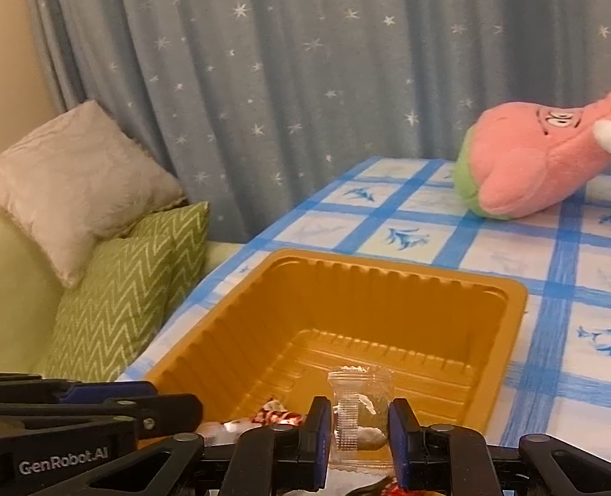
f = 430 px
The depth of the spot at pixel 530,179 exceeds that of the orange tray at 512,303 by 13.4 centimetres.
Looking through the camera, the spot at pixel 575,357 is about 27.6 centimetres away.
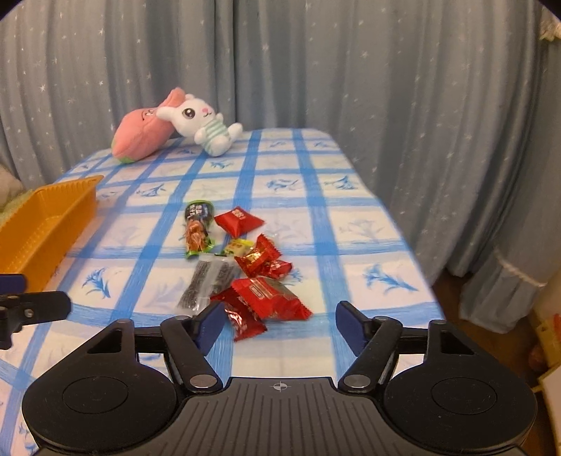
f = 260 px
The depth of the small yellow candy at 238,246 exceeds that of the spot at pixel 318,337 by 8.5 centimetres.
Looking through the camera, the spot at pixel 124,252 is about 32.7 centimetres away.
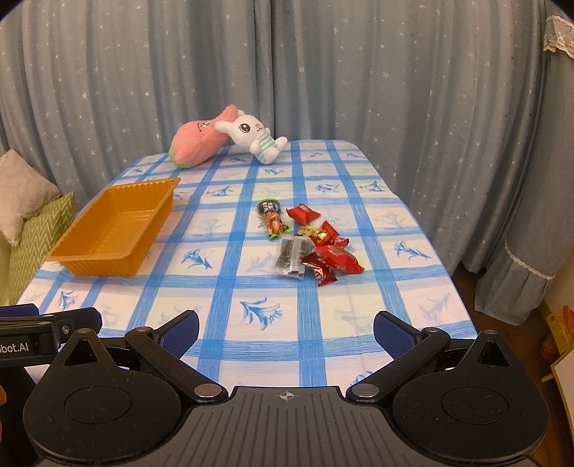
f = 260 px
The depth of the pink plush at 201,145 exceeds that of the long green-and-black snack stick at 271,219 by 21.6 centimetres.
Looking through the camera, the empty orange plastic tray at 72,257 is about 34.9 centimetres away.
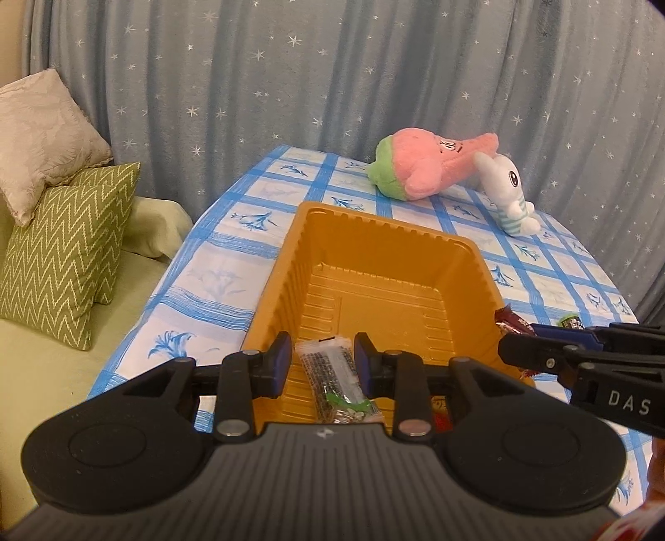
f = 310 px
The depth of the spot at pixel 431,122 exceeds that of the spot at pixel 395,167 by 21.0 centimetres.
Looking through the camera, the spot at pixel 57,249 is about 50.4 centimetres away.
